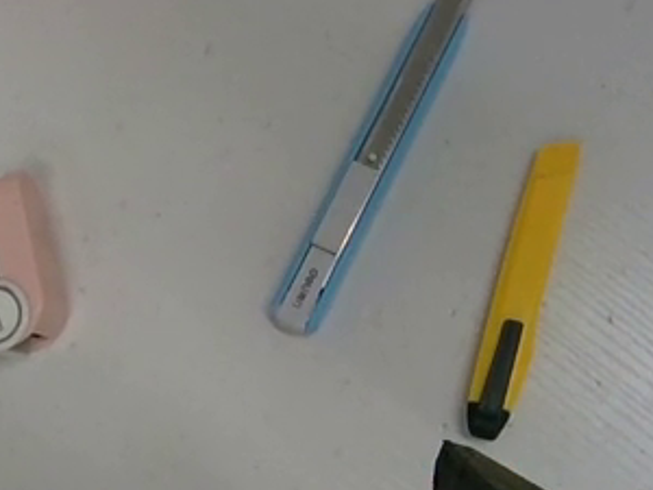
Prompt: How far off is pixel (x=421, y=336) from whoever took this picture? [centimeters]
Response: Maybe 29.8 centimeters.

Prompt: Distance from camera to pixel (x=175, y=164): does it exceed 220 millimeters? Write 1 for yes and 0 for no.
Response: 1

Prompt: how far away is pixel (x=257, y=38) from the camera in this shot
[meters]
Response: Pixel (x=257, y=38) sits about 0.332 meters away.

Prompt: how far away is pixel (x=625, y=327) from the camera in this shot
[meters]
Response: It's about 0.291 meters away.

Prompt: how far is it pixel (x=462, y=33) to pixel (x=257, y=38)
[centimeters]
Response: 7.4 centimeters

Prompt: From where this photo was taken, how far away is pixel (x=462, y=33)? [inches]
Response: It's roughly 12.6 inches from the lens.

